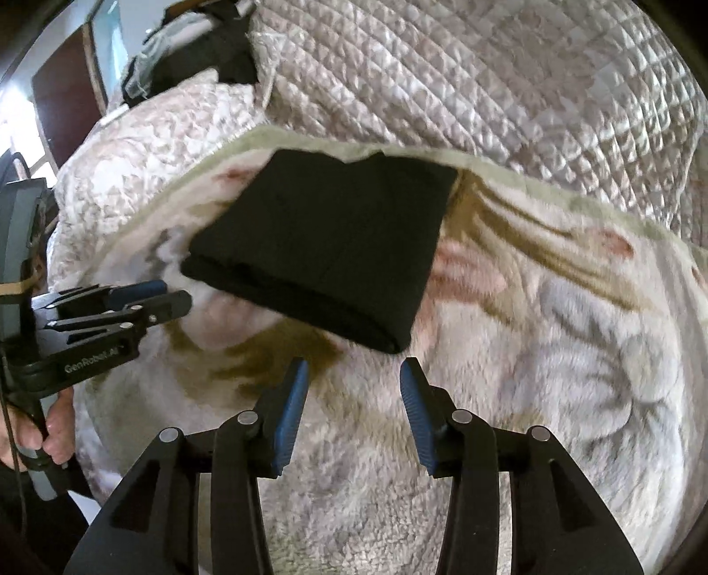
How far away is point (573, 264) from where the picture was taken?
182 millimetres

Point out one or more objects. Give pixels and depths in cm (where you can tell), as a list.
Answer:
- folded pants (328,248): 16.5 cm
- dark wooden panel (67,89)

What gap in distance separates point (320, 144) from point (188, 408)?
40.5 cm

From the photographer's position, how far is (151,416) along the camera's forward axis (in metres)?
0.126

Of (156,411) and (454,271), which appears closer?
(156,411)

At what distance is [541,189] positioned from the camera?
0.887ft

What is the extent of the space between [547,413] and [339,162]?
0.274m

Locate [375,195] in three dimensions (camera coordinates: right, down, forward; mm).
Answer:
(18, -78, 200)

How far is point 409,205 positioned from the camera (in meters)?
0.186

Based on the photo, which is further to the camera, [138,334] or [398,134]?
[398,134]

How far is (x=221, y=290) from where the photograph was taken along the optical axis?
0.197 m

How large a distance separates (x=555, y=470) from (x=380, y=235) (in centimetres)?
15.5

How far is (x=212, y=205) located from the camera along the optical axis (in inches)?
11.16

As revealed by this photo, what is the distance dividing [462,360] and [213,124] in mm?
506

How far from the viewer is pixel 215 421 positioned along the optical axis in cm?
12.7

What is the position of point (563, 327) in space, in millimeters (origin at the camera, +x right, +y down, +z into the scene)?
(143, 21, 143)

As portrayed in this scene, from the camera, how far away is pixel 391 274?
15.2 cm

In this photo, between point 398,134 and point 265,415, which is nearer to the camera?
point 265,415
